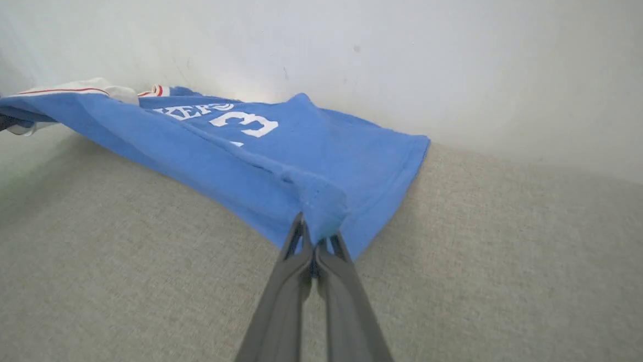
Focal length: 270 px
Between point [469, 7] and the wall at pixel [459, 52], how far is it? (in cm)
5.0
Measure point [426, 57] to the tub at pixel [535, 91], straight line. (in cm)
Not in frame.
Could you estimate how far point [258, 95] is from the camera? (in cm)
51.0
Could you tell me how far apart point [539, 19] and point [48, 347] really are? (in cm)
50.6
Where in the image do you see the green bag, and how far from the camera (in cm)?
Not visible.
